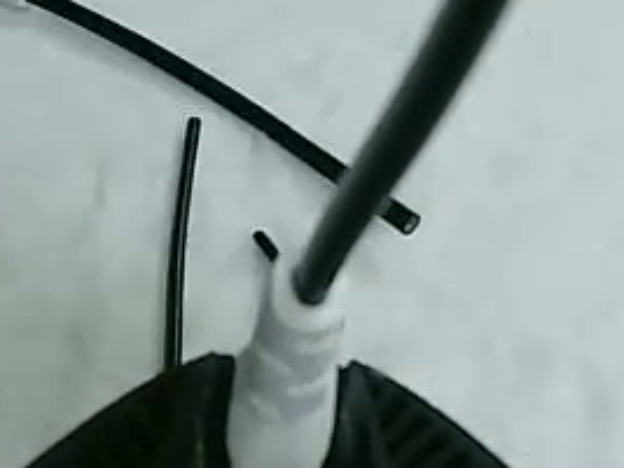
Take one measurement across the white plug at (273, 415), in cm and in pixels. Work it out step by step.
Physical size ≈ 1.3 cm
Edge pixels: (230, 407), (333, 427)
Size in pixels = √((333 - 230)² + (427 - 407)²) = 105 px
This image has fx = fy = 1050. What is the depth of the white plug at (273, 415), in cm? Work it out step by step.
Depth = focal length · physical size / size in pixels = 1050 · 1.3 / 105 = 13.0 cm
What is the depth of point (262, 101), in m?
0.27
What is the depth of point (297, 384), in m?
0.12
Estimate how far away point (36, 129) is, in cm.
27.3
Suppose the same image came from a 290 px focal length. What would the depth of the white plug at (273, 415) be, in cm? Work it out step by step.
Depth = focal length · physical size / size in pixels = 290 · 1.3 / 105 = 3.6 cm
